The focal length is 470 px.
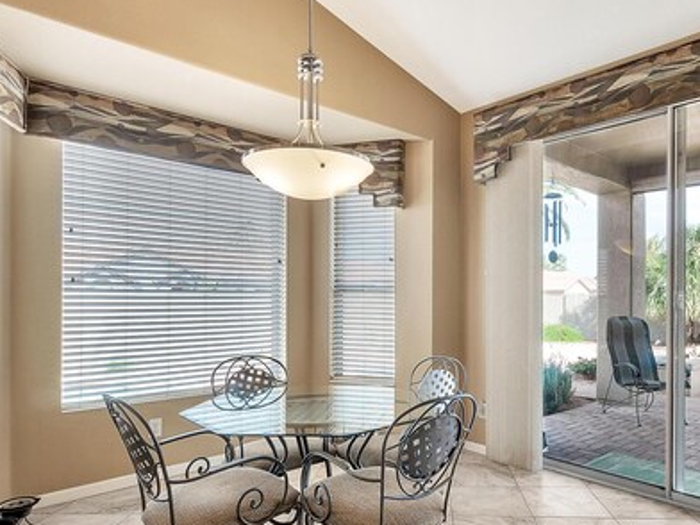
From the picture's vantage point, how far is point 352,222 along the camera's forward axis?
4257 millimetres

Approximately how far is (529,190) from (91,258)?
3076 mm

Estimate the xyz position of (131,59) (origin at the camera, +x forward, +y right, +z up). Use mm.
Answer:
(2880, -1150, 1087)

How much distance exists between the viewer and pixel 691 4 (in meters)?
2.34

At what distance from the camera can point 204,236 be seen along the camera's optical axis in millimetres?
3880

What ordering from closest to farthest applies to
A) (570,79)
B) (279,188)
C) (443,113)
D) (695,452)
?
1. (279,188)
2. (695,452)
3. (570,79)
4. (443,113)

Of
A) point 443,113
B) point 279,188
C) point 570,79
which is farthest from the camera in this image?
point 443,113

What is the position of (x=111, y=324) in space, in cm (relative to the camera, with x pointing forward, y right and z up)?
(346, -157, -44)

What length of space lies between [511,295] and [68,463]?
3.17 m

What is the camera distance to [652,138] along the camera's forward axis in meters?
2.95

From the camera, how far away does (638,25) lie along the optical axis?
2567 millimetres

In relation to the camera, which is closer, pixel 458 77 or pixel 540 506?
pixel 540 506

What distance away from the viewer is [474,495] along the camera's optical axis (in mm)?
2870

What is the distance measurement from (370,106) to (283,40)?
2.35ft

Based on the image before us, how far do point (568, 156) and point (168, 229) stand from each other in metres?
3.06

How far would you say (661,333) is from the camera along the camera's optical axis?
275 cm

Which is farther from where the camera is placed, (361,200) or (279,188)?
(361,200)

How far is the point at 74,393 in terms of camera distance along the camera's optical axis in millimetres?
3273

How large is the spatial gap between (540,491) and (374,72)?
3.20 m

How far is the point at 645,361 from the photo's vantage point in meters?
2.90

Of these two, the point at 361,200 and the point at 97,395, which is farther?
the point at 361,200

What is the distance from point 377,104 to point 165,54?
1.42 meters

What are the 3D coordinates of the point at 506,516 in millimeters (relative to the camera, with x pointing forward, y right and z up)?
(2563, 932, -1511)
